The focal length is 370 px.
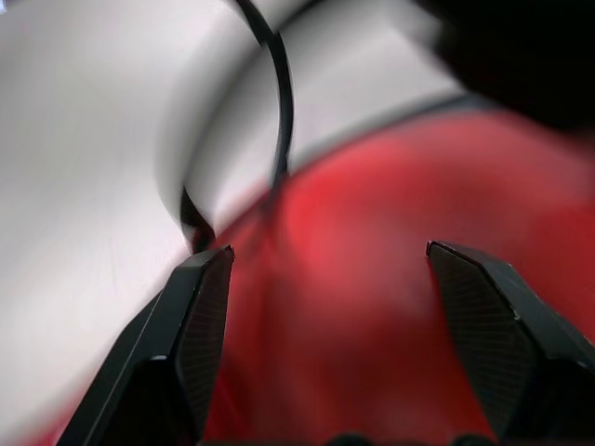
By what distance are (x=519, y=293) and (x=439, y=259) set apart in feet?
0.08

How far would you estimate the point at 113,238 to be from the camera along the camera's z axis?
166mm

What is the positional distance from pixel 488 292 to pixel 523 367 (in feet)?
0.05

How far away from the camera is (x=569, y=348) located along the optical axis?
6.1cm

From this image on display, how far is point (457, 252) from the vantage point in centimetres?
8.7

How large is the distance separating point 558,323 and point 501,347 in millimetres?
10

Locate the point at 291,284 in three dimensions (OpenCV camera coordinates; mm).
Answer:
(-1, 18, 107)

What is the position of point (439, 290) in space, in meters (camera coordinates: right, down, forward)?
(0.037, 0.017, 0.094)

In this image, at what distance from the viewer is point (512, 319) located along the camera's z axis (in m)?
0.07

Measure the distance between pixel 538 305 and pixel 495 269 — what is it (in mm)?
11

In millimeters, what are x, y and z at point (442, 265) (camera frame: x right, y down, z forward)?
(38, 11, 93)

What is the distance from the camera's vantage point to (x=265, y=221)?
0.12 m

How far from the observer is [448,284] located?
90 mm

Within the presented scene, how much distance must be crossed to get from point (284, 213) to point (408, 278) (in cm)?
4.3

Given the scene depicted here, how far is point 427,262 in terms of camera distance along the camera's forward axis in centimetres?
10.1

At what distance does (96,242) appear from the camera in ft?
0.55

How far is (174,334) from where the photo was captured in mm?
64
